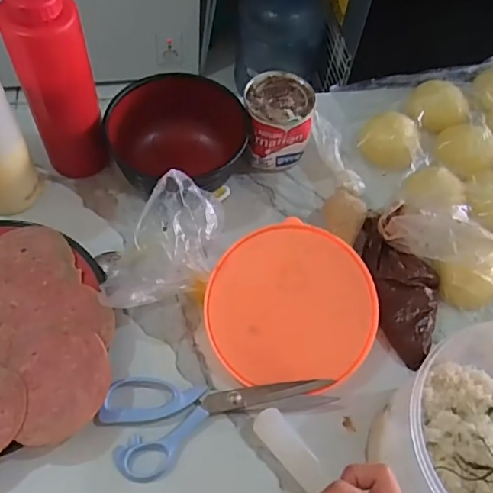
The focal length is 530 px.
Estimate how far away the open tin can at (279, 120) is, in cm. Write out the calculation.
Opposite edges: (279, 70), (279, 170)
Real size ≈ 10.8 cm
Size in the image = 170 - 70 = 100 px
Distance from the camera = focal length · real size / size in the image = 530 · 10.8 / 100 = 57.2 cm
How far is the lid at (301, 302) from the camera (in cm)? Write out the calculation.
Opposite edges: (202, 303), (378, 303)
Real size ≈ 15.7 cm
Size in the image = 378 - 202 = 176 px
Distance from the camera = focal length · real size / size in the image = 530 · 15.7 / 176 = 47.3 cm
